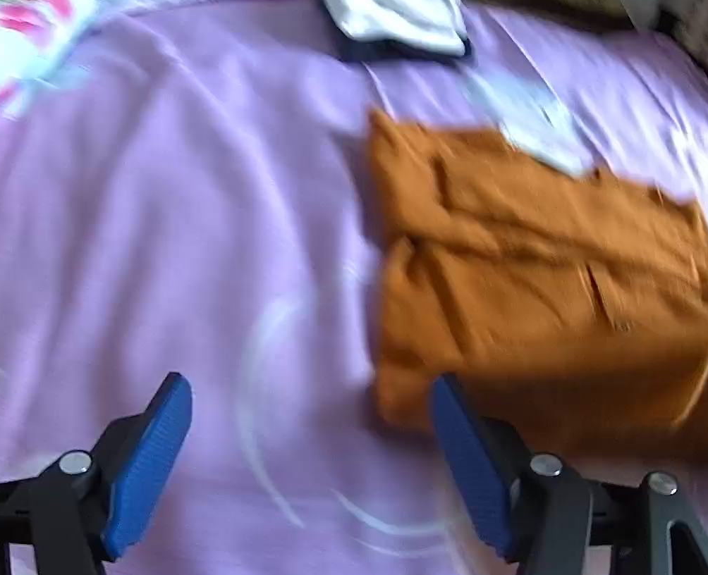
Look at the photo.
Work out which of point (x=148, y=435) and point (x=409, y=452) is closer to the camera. Point (x=148, y=435)
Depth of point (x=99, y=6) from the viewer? Approximately 51.1 centimeters
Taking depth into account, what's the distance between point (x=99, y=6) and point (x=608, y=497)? Approximately 81.7 centimeters
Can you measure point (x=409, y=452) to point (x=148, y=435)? Approximately 12.2 centimeters
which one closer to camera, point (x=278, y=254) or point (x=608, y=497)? Point (x=608, y=497)
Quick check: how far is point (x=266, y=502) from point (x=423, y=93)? Approximately 41.8 centimeters
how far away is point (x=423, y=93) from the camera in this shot Approximately 43.1 centimeters
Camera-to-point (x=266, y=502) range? Approximately 15.3 centimeters
